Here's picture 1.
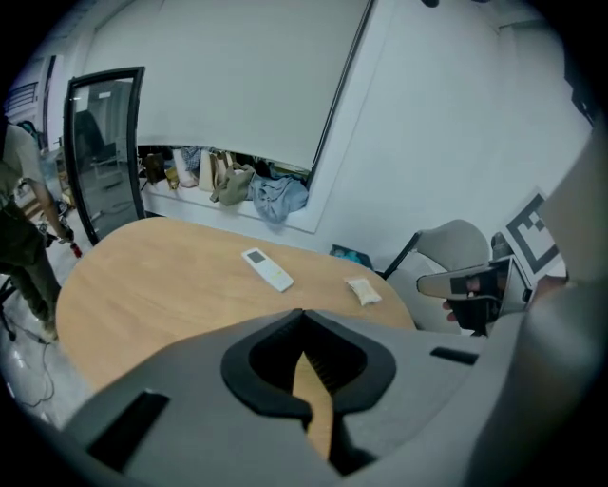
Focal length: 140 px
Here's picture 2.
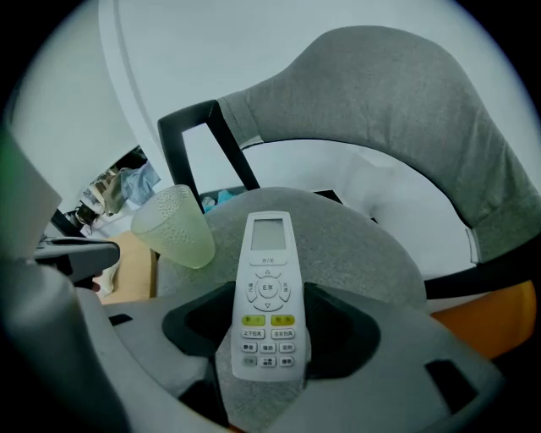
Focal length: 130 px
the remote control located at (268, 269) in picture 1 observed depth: 34 cm
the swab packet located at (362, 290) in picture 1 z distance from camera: 37 cm
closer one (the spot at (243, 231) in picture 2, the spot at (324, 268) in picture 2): the spot at (324, 268) in picture 2
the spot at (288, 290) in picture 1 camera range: 34 cm
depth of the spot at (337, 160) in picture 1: 68 cm
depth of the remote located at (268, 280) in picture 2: 9 cm
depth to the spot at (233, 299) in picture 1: 27 cm
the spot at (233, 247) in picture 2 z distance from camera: 19 cm
